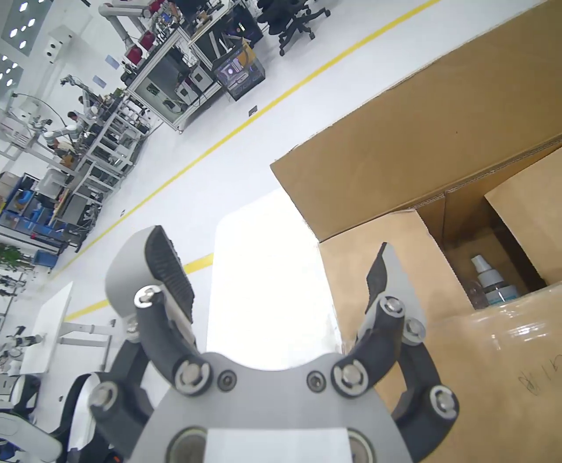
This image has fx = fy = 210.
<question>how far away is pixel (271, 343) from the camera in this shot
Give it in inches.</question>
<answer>16.6</answer>
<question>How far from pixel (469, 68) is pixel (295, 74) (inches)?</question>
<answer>94.8</answer>
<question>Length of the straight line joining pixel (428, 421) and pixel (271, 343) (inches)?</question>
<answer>15.6</answer>
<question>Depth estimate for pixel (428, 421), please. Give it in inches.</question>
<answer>2.4</answer>
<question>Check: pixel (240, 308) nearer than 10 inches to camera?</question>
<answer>No</answer>
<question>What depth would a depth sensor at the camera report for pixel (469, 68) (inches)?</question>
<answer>6.7</answer>
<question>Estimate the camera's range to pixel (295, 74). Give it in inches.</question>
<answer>81.8</answer>
